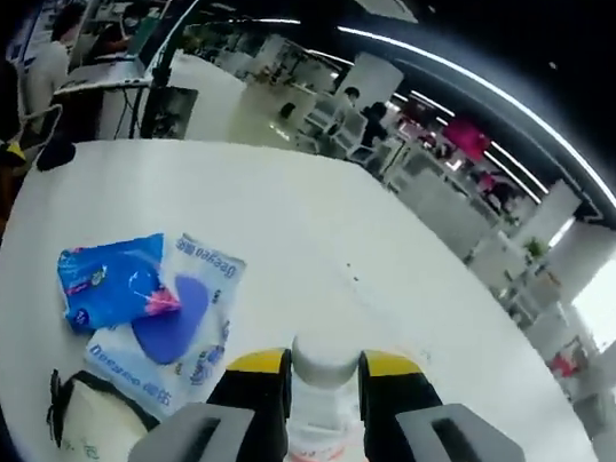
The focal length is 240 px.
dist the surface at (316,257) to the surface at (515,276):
2.90 m.
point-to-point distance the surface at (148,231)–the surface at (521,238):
5.67 m.
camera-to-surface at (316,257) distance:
0.43 m.
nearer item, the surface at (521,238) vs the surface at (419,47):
The surface at (419,47).
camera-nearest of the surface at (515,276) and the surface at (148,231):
The surface at (148,231).
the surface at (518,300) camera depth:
1.94 m.
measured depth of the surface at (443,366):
0.34 m.
